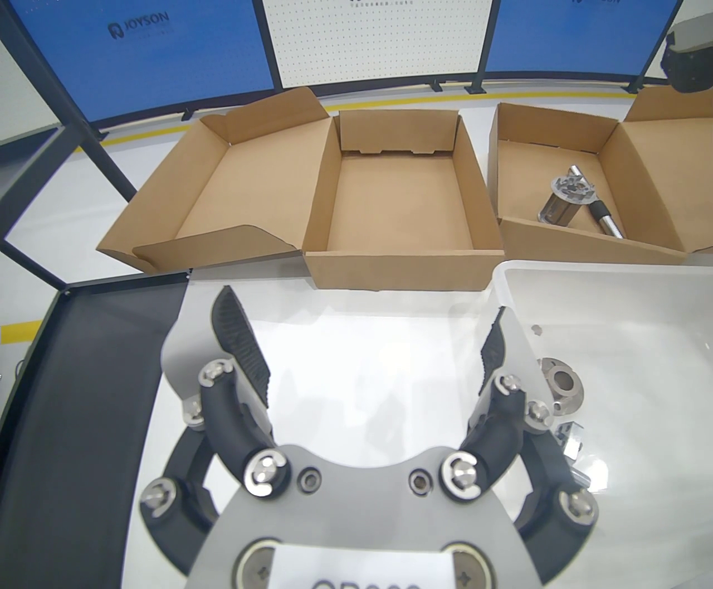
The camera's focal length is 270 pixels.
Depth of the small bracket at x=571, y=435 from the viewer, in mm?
223
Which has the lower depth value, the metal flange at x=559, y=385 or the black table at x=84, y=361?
metal flange
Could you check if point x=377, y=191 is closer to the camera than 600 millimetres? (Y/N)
Y
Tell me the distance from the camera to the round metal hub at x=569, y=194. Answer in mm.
327
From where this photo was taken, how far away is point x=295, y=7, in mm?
1324
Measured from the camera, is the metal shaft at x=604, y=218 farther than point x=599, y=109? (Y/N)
N
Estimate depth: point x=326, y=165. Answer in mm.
387
